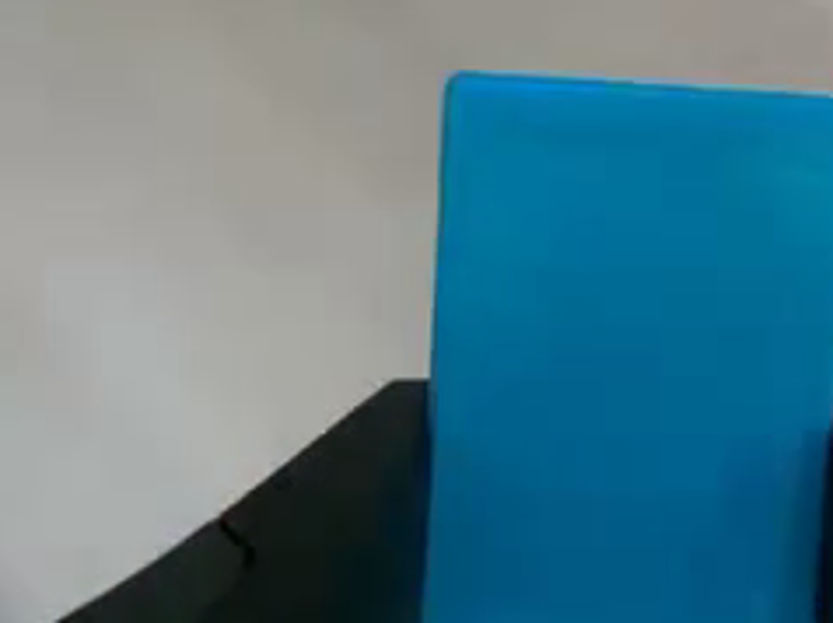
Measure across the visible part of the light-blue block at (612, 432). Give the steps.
True span ≈ 3.3 cm
Endpoints: (430, 420), (825, 448)
Apparent span = sqrt((825 - 430)^2 + (448 - 420)^2) = 396 px
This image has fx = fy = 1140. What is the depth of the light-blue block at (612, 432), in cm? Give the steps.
Depth = focal length * true span / apparent span = 1140 * 3.3 / 396 = 9.5 cm
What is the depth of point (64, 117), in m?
0.216
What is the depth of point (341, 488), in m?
0.080
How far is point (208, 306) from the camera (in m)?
0.211
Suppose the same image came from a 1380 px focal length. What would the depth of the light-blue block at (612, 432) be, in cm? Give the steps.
Depth = focal length * true span / apparent span = 1380 * 3.3 / 396 = 11.5 cm
